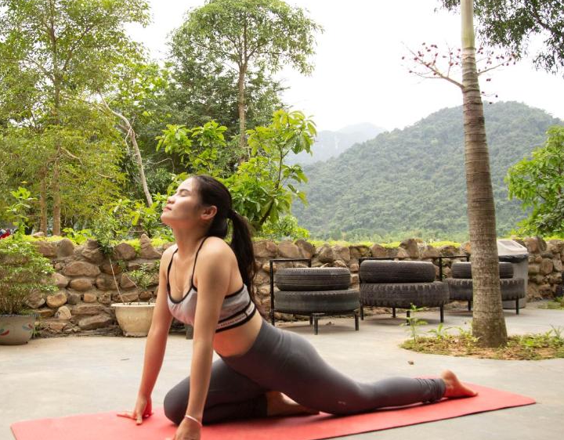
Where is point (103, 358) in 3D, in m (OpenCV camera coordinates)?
(-1.44, 1.11, 4.82)

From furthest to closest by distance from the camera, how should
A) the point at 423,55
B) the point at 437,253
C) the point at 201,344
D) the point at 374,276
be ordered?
the point at 437,253
the point at 374,276
the point at 423,55
the point at 201,344

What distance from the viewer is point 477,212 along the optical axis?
4.84 meters

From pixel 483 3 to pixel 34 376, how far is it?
10.9 m

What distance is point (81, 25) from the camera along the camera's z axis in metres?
15.1

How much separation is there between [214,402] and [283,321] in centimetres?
461

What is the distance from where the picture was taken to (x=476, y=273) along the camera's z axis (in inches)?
192

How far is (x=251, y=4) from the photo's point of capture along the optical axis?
74.7 ft

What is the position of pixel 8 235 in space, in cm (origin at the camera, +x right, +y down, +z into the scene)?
(-304, 17, 664)

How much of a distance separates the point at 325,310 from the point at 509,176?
631 centimetres

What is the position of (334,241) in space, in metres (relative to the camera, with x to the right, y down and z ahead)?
(0.72, 0.29, 8.21)

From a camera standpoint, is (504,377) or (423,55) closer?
(504,377)

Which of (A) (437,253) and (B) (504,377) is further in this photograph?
(A) (437,253)

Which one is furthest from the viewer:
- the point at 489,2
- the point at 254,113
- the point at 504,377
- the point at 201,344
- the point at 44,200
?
the point at 254,113

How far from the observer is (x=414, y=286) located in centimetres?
682

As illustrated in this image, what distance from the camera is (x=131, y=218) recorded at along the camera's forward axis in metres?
7.78

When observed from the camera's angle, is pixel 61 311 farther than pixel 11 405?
Yes

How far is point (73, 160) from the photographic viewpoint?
49.8ft

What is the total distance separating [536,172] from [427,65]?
6.04 meters

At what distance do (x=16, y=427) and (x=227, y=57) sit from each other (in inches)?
931

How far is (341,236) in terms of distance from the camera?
10004 mm

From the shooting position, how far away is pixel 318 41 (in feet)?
78.2

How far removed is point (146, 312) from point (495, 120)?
2589 cm
